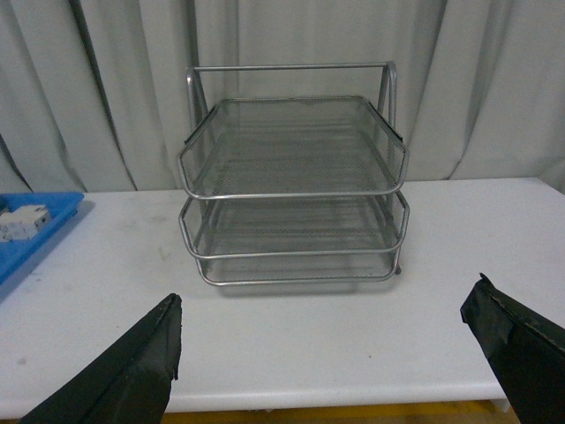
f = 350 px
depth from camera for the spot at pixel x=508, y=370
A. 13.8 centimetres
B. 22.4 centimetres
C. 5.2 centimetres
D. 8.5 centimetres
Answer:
D
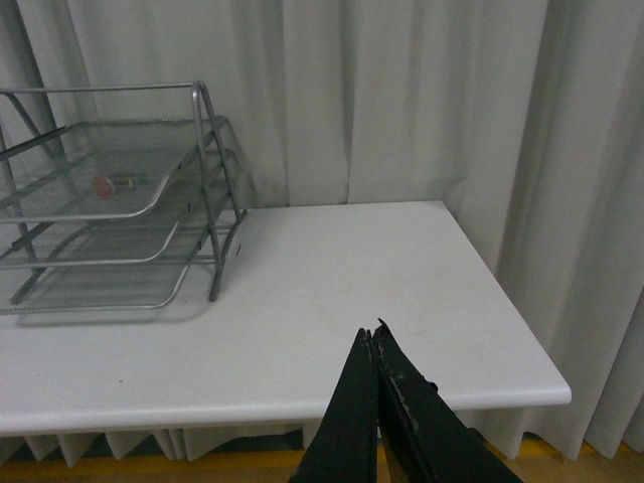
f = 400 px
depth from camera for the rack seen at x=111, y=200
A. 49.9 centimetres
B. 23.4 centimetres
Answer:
A
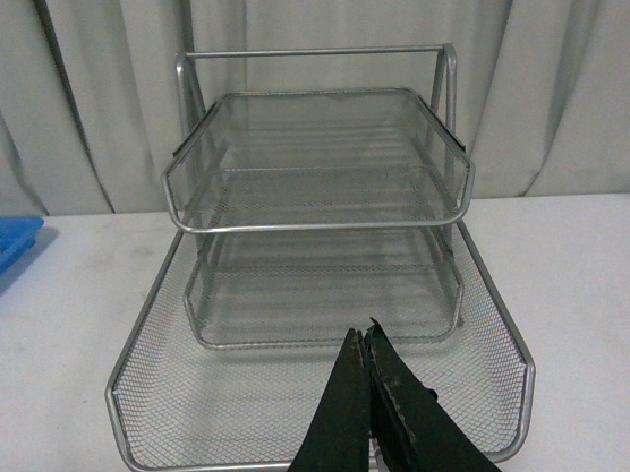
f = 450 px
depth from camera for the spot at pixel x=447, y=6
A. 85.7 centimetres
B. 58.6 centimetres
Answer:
B
